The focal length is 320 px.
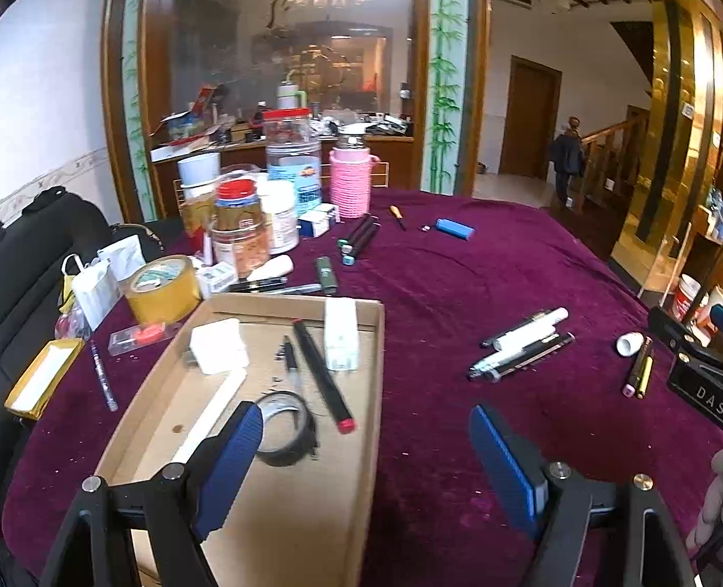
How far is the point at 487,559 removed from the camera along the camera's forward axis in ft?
0.493

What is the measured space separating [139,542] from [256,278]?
0.350m

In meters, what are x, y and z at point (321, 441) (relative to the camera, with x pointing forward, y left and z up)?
(0.230, 0.032, -0.116)

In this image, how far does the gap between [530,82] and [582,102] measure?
99.2cm

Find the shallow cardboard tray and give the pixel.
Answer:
[368, 410]

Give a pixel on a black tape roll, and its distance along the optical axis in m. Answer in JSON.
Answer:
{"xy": [285, 429], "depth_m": 0.237}

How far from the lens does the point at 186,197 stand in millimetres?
460

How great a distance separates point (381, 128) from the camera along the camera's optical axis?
1206 mm

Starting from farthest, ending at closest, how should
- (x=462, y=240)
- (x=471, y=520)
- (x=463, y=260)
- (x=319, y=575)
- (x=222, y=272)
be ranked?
1. (x=462, y=240)
2. (x=463, y=260)
3. (x=222, y=272)
4. (x=471, y=520)
5. (x=319, y=575)

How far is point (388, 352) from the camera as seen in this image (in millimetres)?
327

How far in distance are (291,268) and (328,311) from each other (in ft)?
0.569

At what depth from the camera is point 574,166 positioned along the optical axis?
241.6 centimetres

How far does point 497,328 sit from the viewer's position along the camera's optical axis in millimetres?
363

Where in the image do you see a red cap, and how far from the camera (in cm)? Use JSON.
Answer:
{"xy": [347, 426], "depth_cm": 23.1}

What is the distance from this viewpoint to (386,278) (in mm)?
446

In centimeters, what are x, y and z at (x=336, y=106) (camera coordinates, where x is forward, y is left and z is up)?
(125.4, 11.3, 84.8)

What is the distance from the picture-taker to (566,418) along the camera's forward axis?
0.812ft

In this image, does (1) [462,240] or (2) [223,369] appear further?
(1) [462,240]

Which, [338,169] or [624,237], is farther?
[624,237]

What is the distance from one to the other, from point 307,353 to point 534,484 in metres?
0.259
